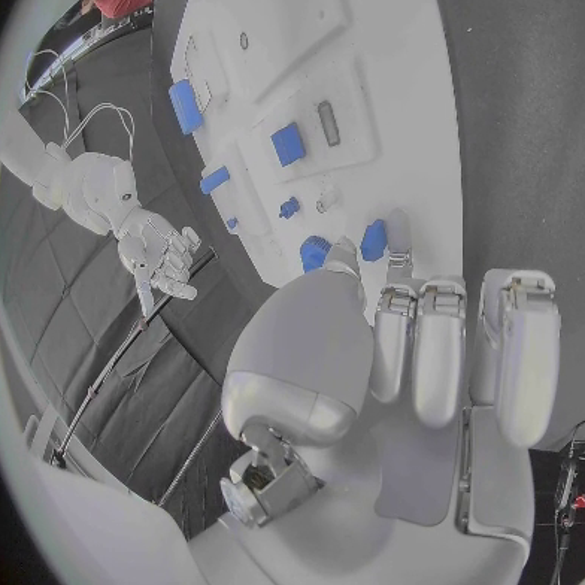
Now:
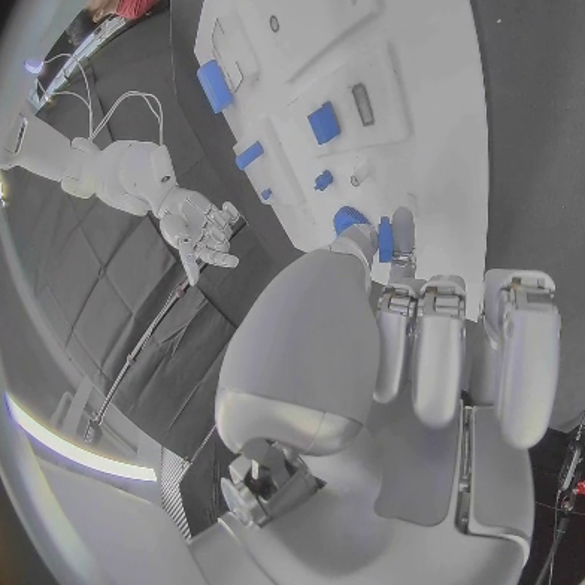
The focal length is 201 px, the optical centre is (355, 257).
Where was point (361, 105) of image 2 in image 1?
[327, 124]
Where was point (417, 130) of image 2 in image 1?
[384, 149]
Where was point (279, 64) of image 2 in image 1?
[247, 83]
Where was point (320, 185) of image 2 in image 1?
[285, 213]
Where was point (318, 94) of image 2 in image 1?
[284, 114]
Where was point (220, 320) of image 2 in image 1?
[185, 357]
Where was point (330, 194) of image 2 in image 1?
[296, 223]
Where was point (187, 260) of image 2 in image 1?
[142, 287]
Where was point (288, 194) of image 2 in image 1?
[254, 223]
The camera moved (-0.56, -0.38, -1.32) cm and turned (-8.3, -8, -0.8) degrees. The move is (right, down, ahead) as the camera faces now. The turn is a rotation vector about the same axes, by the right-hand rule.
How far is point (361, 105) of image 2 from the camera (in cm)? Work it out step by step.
Same point in image 1: (327, 124)
Lens distortion: too large to triangulate
Estimated depth ≈ 12.7 cm
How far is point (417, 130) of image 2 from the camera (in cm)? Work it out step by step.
Same point in image 1: (384, 149)
Lens distortion: too large to triangulate
Estimated depth ≈ 12.4 cm
